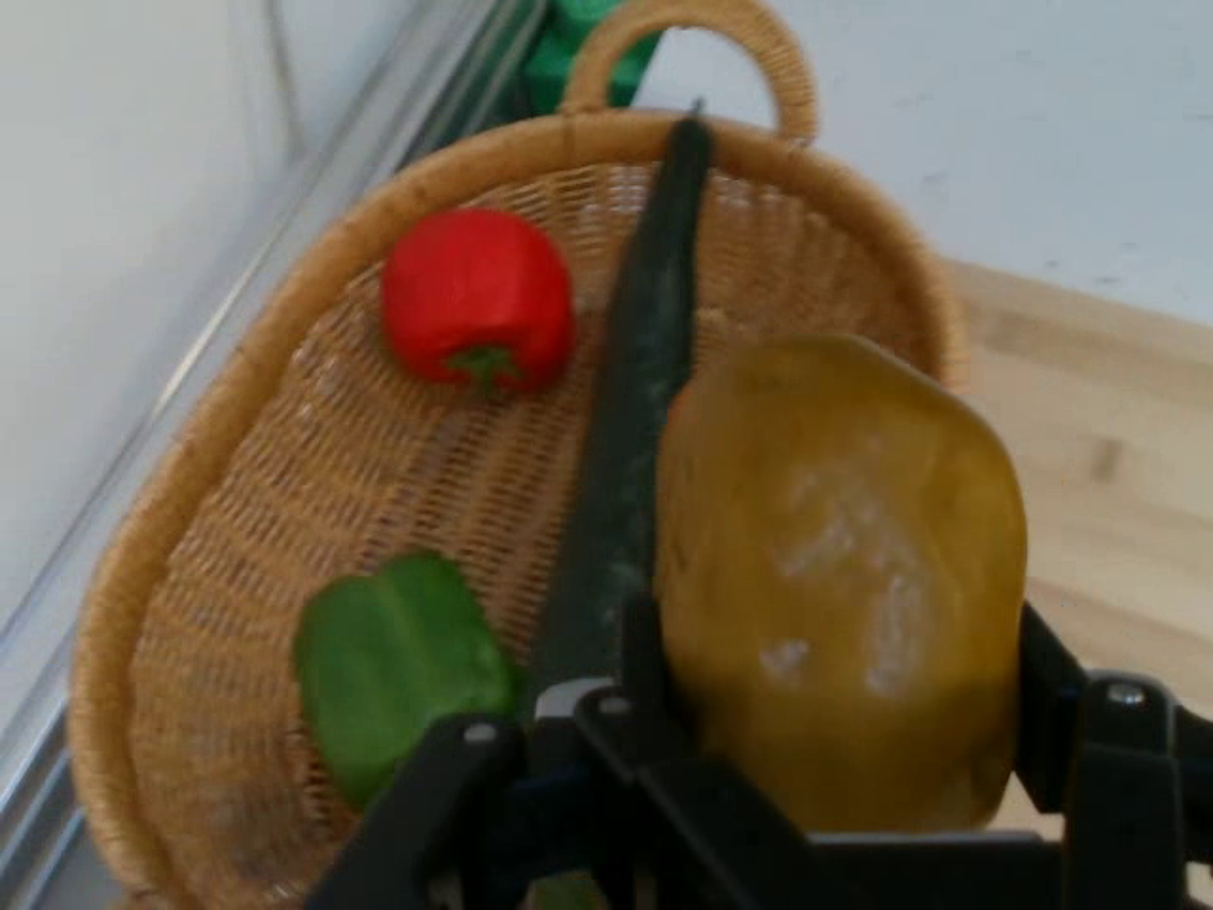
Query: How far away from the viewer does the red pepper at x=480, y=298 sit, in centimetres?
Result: Its depth is about 44.1 centimetres.
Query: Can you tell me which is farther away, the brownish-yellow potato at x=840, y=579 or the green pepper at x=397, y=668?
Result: Probably the green pepper.
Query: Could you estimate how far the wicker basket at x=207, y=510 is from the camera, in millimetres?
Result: 423 millimetres from the camera.
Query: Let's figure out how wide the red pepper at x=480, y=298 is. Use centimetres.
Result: I'd estimate 7.6 centimetres.
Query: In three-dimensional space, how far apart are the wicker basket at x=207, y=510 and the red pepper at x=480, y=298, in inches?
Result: That's roughly 5.0 inches.
